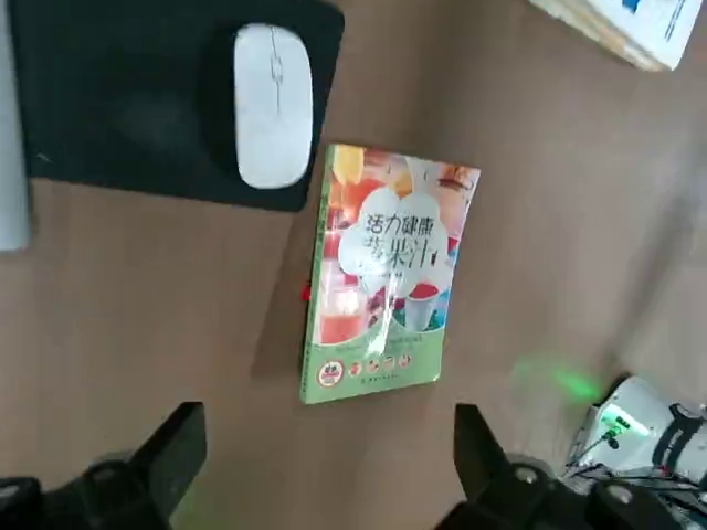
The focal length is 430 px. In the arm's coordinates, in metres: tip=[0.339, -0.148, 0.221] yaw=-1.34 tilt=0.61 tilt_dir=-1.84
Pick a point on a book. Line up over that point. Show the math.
Book: pixel (387, 276)
Spot straight below the gripper: (196, 239)
Gap right in the image ≈ 0.170 m
Gap up in the image ≈ -0.067 m
Image right, in the arm's axes = (cos(yaw), sin(yaw)) = (cos(-1.34), sin(-1.34)) = (0.229, -0.973)
Image up, in the arm's axes = (-sin(yaw), cos(yaw)) = (0.973, 0.229)
Move = gap right * image right + gap up * image up = 0.170 * (0.229, -0.973) + (-0.067) * (0.973, 0.229) = (-0.026, -0.181) m
Goal = tip + move = (0.339, -0.148) + (-0.026, -0.181) = (0.313, -0.329) m
Length of the move = sqrt((-0.026)^2 + (-0.181)^2) = 0.183 m
Already lined up (within 0.02 m)? 0.183 >= 0.02, so no
